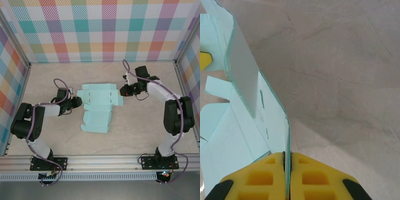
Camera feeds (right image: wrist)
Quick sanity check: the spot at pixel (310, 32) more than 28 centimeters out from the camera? no
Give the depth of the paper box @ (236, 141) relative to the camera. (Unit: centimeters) 27.1 centimeters
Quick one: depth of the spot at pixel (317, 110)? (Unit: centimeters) 20.6 centimeters
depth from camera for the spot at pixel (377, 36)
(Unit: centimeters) 18.1 centimeters
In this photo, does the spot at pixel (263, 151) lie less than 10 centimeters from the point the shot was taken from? no
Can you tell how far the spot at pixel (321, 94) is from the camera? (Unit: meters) 0.205 meters
